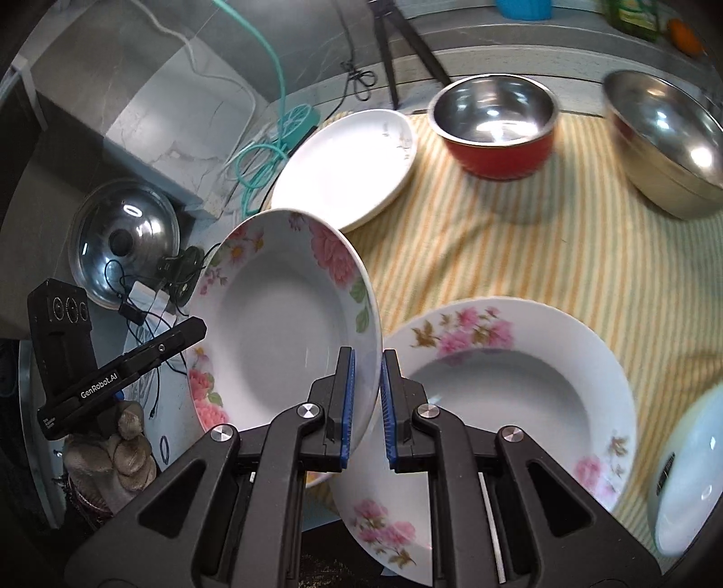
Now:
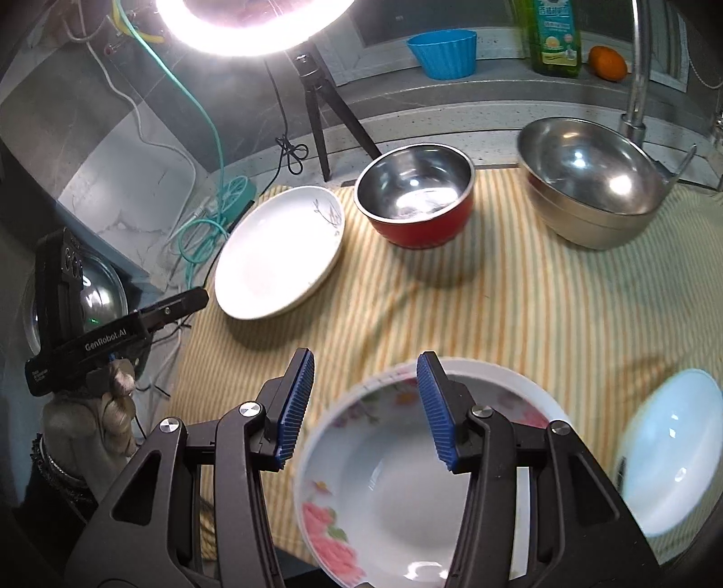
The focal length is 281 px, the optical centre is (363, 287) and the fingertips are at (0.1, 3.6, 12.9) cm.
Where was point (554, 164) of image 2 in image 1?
[637, 119]
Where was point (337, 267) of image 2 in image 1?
[405, 191]
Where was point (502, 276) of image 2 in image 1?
[581, 223]
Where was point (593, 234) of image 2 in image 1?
[676, 198]
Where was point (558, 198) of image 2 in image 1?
[647, 150]
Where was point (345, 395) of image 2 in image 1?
[401, 327]
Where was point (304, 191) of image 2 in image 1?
[372, 114]
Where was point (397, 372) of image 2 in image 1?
[463, 306]
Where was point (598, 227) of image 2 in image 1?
[684, 190]
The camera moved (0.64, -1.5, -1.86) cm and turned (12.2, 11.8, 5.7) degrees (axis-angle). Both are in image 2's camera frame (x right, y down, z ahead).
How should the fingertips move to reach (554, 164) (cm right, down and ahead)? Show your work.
In image 1: (637, 119)
Lens distortion: too large to triangulate
Depth ≈ 20.2 cm
Right of the camera ≈ 18.2 cm
Down from the camera ≈ -11.7 cm
Offset = (right, down, depth) - fingertips = (18.2, -11.7, 20.2) - (0.1, 3.6, 12.9) = (18.1, -15.3, 7.3) cm
Between the fingers? no
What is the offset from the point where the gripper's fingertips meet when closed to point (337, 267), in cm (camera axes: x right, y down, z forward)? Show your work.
In image 1: (405, 191)
Lens distortion: too large to triangulate
Depth ≈ 28.5 cm
Right of the camera = (x - centre x) * depth / focal length = (337 - 363) * 28.5 / 281 = -2.6 cm
Down from the camera = (y - centre y) * depth / focal length = (267 - 287) * 28.5 / 281 = -2.0 cm
Offset = (right, down, depth) - fingertips = (-2.6, -2.0, 28.5) - (0.1, 3.6, 12.9) = (-2.7, -5.6, 15.6) cm
Between the fingers? no
